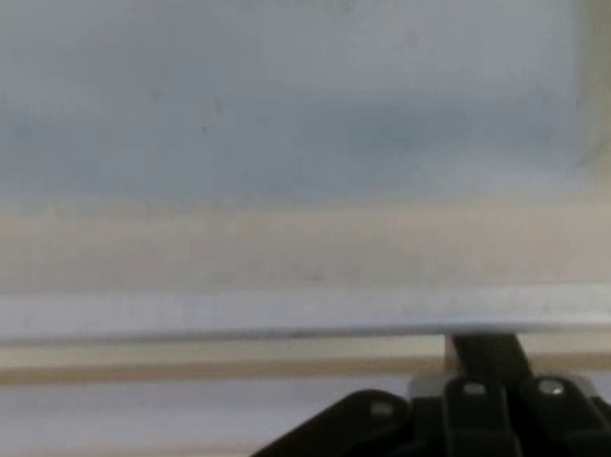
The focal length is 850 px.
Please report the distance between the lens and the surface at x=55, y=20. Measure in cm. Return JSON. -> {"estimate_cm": 34.0}
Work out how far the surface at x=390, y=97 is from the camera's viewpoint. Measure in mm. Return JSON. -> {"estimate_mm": 324}
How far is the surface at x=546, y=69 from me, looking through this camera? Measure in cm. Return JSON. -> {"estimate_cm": 32.6}
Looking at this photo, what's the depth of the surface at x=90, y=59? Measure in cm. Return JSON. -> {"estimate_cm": 33.4}
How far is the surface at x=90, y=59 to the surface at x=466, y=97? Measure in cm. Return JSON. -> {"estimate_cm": 14.6}
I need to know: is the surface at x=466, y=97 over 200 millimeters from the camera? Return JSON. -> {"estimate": true}
